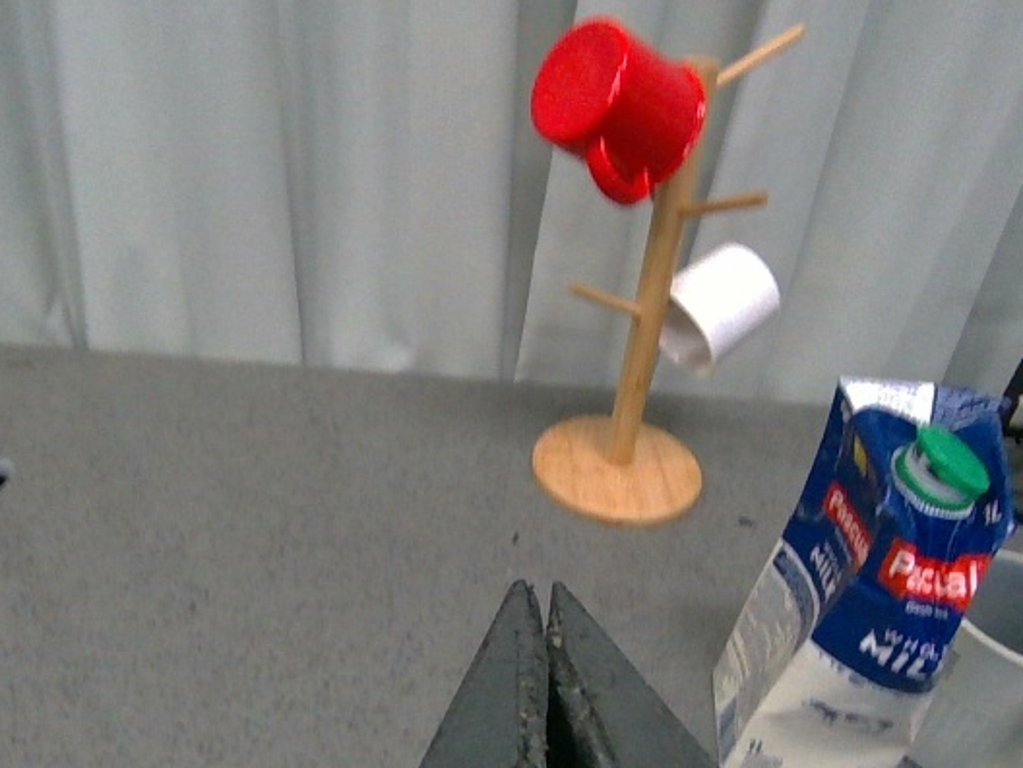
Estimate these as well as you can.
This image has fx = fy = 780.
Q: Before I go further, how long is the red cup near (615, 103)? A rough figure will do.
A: 9 centimeters
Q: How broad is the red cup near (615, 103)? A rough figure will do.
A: 6 centimeters
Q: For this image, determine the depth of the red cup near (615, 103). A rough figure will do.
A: 38 centimeters
